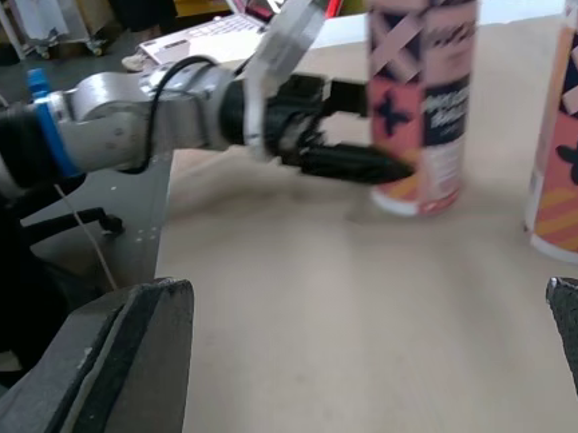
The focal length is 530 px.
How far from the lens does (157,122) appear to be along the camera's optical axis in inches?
15.42

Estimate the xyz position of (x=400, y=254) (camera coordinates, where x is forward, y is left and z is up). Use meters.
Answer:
(0.324, -0.070, -0.024)

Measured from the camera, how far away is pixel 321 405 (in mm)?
247

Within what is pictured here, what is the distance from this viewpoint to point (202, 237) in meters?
0.370

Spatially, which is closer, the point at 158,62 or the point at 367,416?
the point at 367,416

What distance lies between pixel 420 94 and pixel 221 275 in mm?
165

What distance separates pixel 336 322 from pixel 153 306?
0.219 meters

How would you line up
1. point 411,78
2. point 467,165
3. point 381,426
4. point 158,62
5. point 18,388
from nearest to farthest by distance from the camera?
point 18,388
point 381,426
point 411,78
point 467,165
point 158,62

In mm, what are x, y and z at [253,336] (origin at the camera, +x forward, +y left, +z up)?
(290, 20, -67)

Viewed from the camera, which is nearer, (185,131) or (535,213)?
(535,213)

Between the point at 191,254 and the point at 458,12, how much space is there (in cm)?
22.1

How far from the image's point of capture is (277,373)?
26.7 centimetres

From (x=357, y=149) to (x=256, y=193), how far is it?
9.5cm

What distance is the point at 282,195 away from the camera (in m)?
0.395

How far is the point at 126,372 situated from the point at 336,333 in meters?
0.226

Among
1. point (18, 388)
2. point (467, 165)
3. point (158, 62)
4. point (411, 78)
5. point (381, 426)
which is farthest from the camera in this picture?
point (158, 62)

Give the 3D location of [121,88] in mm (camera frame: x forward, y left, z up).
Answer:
(390, 121, 92)

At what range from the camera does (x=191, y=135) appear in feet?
1.313

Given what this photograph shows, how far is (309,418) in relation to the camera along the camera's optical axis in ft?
0.795

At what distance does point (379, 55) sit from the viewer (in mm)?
307

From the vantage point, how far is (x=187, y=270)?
344 mm

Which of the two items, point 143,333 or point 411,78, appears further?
point 411,78

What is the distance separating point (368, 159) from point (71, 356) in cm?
29.1
